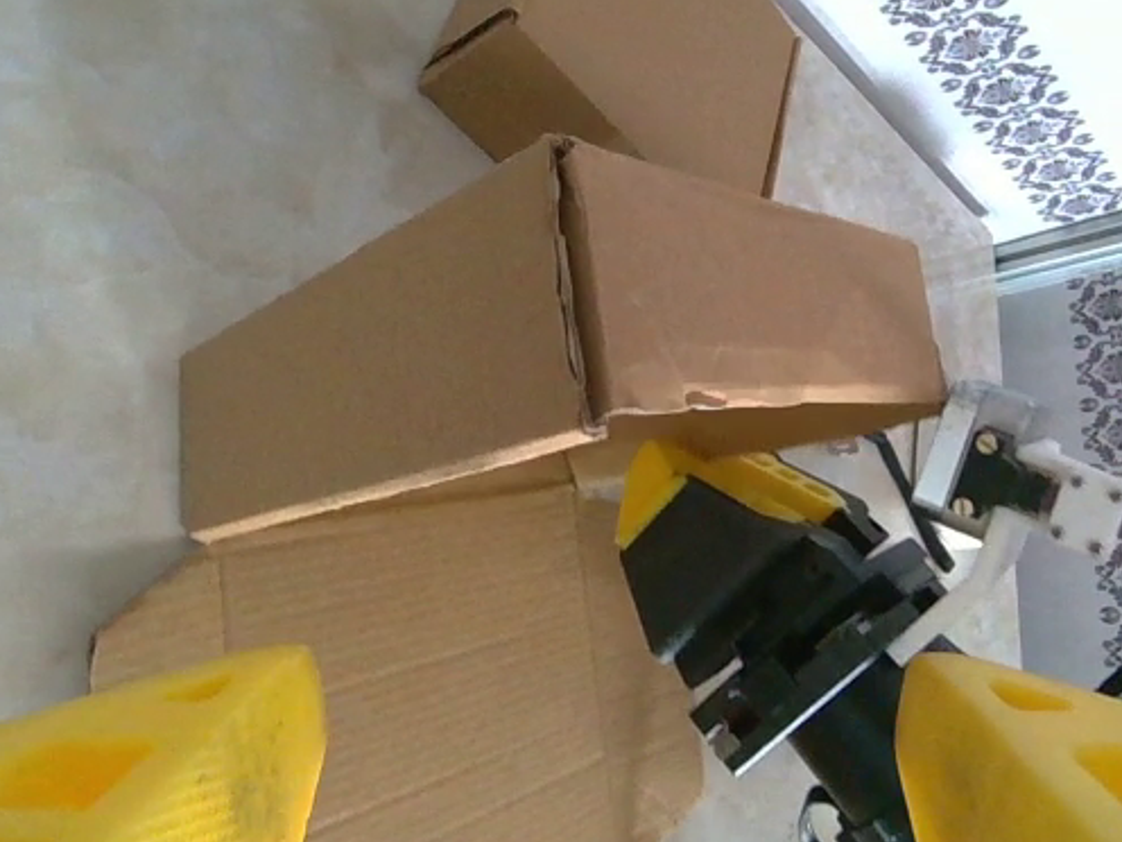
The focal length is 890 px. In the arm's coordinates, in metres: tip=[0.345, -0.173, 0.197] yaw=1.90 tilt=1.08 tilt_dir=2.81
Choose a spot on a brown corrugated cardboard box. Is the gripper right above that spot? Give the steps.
Brown corrugated cardboard box: pixel (598, 299)
Where the gripper would land: (25, 670)
Error right in the picture ≈ 0.024 m
Error up in the picture ≈ 0.059 m
Picture right, in the arm's axes = (cos(yaw), sin(yaw)) = (cos(1.90), sin(1.90)) = (-0.323, 0.946)
Picture up, in the arm's axes = (-sin(yaw), cos(yaw)) = (-0.946, -0.323)
Move = error right · picture right + error up · picture up = 0.024 · (-0.323, 0.946) + 0.059 · (-0.946, -0.323) = (-0.064, 0.004) m
New position = tip + move = (0.345, -0.173) + (-0.064, 0.004) = (0.281, -0.169) m
Length of the move = √((-0.064)² + 0.004²) = 0.064 m
Lined up (within 0.02 m)? 0.064 ≥ 0.02, so no
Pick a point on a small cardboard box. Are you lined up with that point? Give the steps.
Small cardboard box: pixel (611, 23)
Where the gripper would land: (25, 670)
Error right in the picture ≈ 0.136 m
Error up in the picture ≈ 0.235 m
Picture right, in the arm's axes = (cos(yaw), sin(yaw)) = (cos(1.90), sin(1.90)) = (-0.323, 0.946)
Picture up, in the arm's axes = (-sin(yaw), cos(yaw)) = (-0.946, -0.323)
Move = error right · picture right + error up · picture up = 0.136 · (-0.323, 0.946) + 0.235 · (-0.946, -0.323) = (-0.266, 0.053) m
New position = tip + move = (0.345, -0.173) + (-0.266, 0.053) = (0.079, -0.120) m
Length of the move = √((-0.266)² + 0.053²) = 0.271 m
Lined up (within 0.02 m)? 0.271 ≥ 0.02, so no
